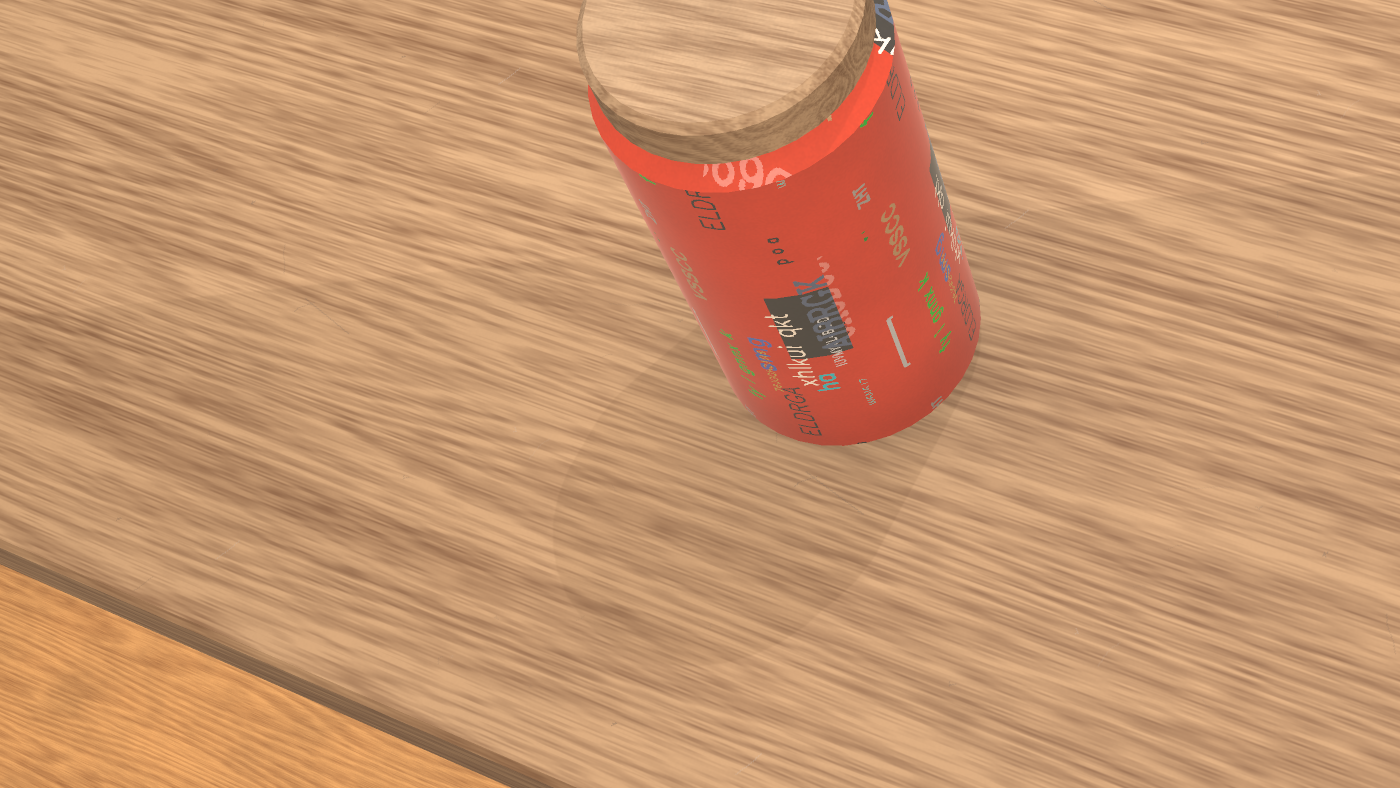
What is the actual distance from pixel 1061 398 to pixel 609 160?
15.9 centimetres

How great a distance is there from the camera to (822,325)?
1.846ft

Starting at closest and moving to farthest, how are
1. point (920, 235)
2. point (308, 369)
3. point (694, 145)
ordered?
point (694, 145)
point (920, 235)
point (308, 369)

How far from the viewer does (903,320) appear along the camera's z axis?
57.5 cm

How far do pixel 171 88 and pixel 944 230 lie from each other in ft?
0.96

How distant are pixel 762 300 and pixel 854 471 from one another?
82 mm

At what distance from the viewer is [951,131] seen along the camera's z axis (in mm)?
662

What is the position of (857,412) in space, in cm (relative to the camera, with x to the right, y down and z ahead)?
(4.0, 0.5, 60.1)

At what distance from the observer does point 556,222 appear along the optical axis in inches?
26.89

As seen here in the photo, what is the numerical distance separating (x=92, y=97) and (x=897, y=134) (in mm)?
332

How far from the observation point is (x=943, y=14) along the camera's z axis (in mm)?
682

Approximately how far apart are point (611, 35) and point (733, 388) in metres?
0.14

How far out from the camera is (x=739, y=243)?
531 millimetres

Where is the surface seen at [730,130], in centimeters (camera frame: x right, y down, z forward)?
(0.6, -5.6, 49.7)

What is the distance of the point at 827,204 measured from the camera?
52.3cm

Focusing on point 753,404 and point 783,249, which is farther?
point 753,404

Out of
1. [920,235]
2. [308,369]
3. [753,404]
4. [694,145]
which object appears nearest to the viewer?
[694,145]

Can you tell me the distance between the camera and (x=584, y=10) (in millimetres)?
521

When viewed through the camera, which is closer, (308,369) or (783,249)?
(783,249)

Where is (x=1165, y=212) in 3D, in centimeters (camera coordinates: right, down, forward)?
(12.6, -4.9, 63.2)

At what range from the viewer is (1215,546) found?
1.911 ft

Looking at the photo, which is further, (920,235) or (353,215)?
(353,215)
